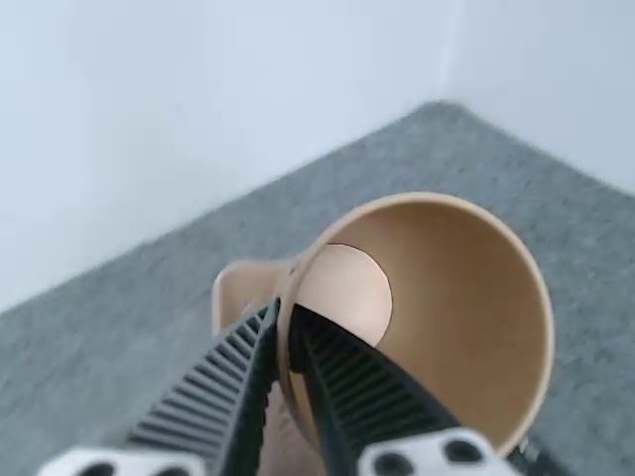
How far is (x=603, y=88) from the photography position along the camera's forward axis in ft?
1.689

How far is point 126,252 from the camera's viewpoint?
0.472m

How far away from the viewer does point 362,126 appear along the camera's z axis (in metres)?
0.622

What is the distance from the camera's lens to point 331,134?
0.588m

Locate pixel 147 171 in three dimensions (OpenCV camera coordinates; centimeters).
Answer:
(-16.5, -6.6, 43.8)

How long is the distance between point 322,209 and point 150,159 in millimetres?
196

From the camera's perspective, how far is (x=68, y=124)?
14.42 inches

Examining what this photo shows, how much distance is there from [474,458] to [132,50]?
1.279ft

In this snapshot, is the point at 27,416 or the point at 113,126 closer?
the point at 27,416

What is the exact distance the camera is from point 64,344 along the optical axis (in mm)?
394

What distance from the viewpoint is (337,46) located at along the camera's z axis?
0.509 meters

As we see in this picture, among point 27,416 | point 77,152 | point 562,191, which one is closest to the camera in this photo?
point 27,416

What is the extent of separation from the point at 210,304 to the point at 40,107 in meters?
0.214

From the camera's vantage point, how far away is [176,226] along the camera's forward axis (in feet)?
1.638

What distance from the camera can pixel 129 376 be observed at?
37.4 centimetres

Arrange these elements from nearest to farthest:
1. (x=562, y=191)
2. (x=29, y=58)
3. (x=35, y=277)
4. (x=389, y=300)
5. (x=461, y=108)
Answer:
(x=389, y=300), (x=29, y=58), (x=35, y=277), (x=562, y=191), (x=461, y=108)

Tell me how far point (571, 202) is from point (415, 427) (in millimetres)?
546

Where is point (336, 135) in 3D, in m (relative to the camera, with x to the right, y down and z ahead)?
(0.028, -0.138, 0.597)

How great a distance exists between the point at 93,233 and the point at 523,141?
0.557 metres

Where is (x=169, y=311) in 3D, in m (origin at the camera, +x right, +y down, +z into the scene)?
(-0.137, 0.069, 0.420)

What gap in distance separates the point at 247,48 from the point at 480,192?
31.9 centimetres

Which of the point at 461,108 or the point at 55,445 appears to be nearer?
the point at 55,445

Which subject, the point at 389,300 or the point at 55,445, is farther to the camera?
the point at 55,445
